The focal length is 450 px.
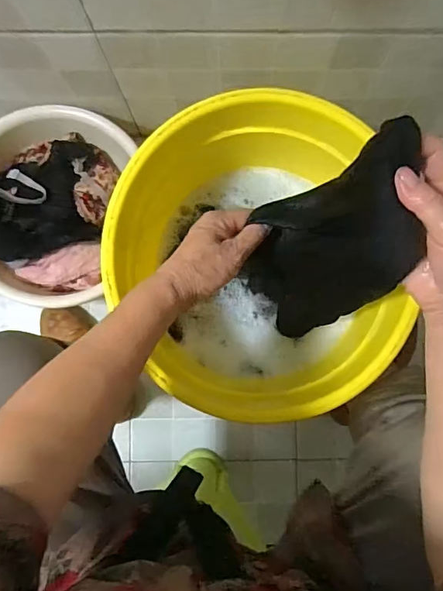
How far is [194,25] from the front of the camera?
0.554 metres

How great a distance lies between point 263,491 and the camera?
779 mm

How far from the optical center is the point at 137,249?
0.564 metres

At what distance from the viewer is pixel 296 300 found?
554 mm

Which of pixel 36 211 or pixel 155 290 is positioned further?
pixel 36 211

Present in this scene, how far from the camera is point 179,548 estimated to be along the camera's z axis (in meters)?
0.387

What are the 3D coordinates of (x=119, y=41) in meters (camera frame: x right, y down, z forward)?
(-0.129, -0.322, 0.592)

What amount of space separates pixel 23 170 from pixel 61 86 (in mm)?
156

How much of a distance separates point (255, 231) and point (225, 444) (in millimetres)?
502

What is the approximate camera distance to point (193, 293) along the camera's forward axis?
40.0cm

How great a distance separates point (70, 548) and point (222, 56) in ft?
1.915

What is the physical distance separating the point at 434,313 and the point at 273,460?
0.531 m

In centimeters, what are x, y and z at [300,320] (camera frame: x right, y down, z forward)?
(10.1, 3.2, 56.9)

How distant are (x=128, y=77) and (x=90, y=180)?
19.0 cm

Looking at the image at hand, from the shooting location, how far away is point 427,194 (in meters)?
0.309

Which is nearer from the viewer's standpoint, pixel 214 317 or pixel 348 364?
pixel 348 364

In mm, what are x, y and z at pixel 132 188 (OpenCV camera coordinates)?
(-99, -119, 516)

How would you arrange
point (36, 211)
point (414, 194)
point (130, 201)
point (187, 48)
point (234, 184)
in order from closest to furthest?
point (414, 194)
point (130, 201)
point (187, 48)
point (234, 184)
point (36, 211)

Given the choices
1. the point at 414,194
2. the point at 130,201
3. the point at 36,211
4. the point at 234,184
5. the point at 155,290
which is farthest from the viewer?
the point at 36,211

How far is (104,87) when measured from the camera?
68.6 cm

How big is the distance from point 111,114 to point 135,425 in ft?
1.724

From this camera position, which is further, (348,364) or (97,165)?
(97,165)

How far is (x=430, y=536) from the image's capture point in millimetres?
333
